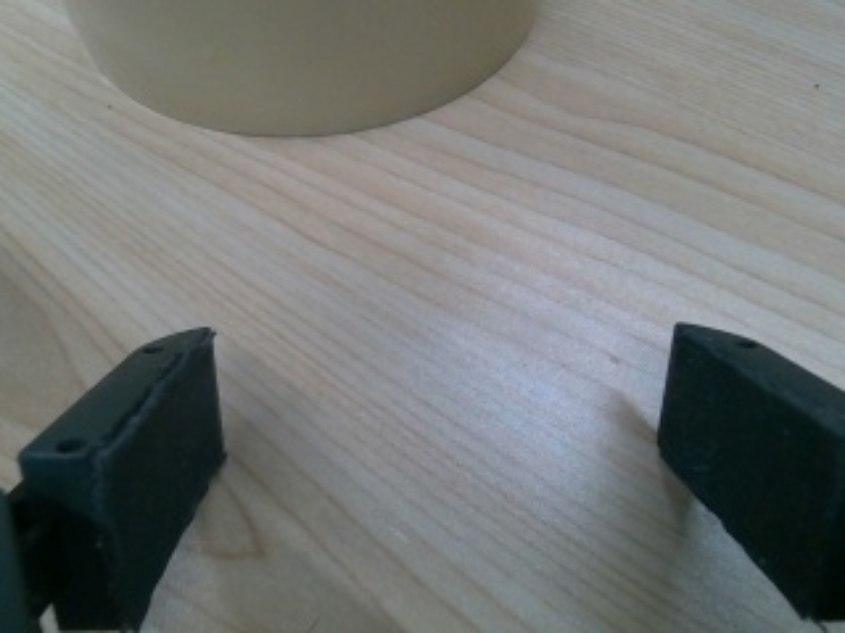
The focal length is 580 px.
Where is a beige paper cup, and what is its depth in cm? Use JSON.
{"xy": [252, 67], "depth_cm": 11.9}
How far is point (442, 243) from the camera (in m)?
0.122
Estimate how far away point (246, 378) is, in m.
0.107
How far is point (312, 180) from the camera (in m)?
0.130
